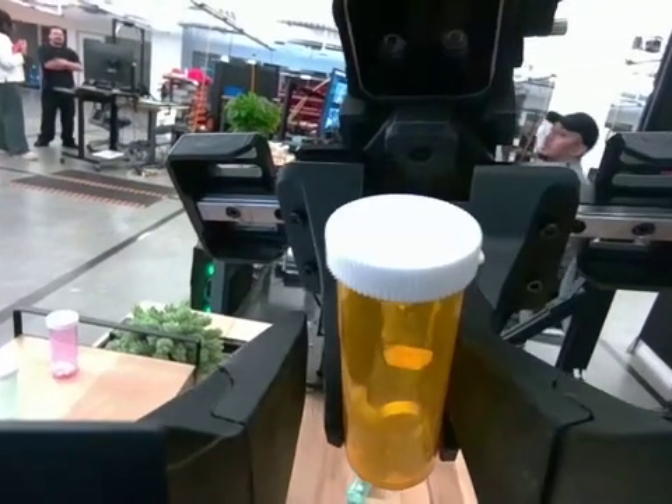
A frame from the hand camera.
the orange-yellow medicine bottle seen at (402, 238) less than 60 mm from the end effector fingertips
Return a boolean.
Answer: True
